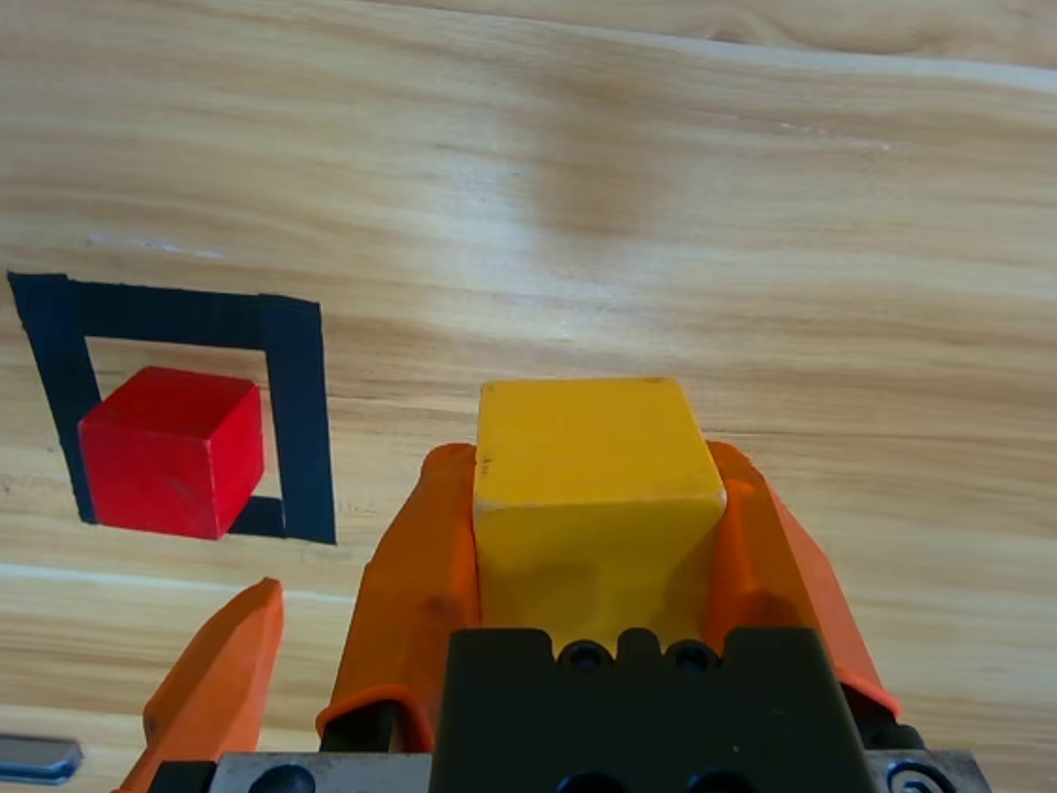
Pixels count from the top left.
What's the as-the-crow-flies distance from the yellow cube @ (592,491) to the red cube @ (171,451)?

6.4 inches.

Where along the depth axis is the black tape square, counting from the camera?

10.2 inches.

How wide is the red cube @ (171,451), for grasping purposes?

2.3 inches.

